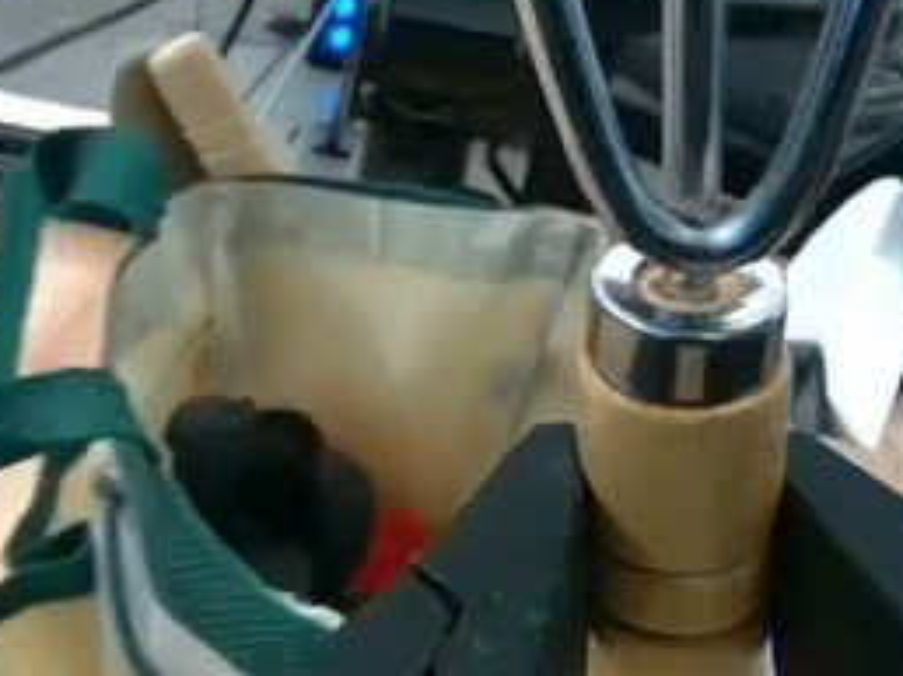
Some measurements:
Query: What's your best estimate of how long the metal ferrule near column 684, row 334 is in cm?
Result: Roughly 1.5 cm
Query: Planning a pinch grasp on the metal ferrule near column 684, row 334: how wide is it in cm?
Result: Roughly 1.0 cm
